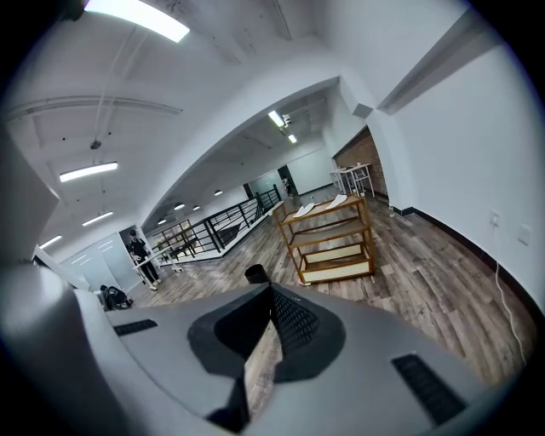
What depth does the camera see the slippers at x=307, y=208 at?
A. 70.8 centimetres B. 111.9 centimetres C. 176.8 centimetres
B
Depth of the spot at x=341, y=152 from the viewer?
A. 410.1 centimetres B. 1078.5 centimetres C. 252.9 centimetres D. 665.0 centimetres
A
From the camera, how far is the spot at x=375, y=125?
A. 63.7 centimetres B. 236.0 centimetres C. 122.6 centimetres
C
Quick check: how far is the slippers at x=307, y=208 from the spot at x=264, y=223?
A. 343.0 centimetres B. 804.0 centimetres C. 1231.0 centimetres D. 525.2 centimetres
A
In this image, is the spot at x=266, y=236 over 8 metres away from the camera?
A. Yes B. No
B
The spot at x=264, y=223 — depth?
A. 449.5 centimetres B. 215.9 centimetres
A
